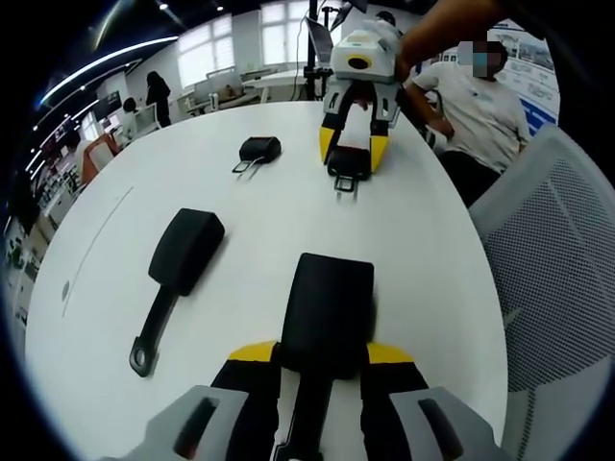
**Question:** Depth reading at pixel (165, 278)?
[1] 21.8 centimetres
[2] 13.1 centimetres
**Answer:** 2

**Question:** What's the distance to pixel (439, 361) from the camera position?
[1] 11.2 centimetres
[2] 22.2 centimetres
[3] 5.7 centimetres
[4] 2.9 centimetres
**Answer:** 1

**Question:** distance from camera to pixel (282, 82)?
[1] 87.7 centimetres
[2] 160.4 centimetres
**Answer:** 2

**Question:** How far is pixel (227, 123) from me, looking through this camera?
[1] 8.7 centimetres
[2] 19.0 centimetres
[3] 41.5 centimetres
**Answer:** 3

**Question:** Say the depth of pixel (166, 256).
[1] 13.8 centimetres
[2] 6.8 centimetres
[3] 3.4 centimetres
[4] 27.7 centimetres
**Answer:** 1

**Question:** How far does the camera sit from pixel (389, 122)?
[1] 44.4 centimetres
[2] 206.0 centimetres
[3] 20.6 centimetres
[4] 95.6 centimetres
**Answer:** 3

